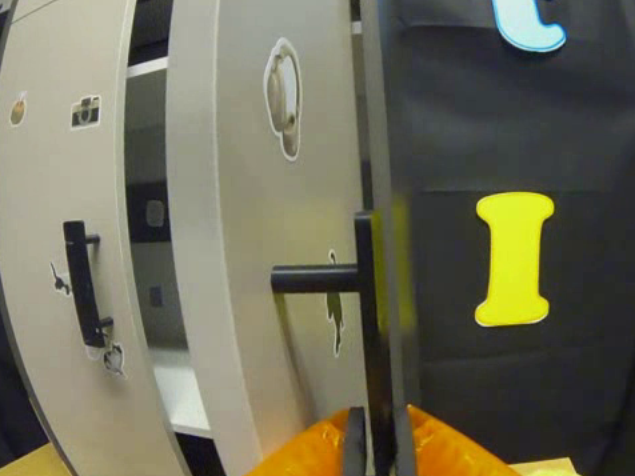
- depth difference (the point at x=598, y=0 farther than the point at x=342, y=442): 498 millimeters
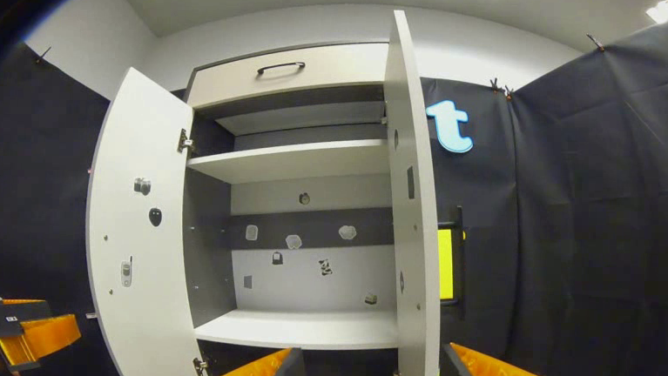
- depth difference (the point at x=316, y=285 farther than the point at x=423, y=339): 551 millimeters
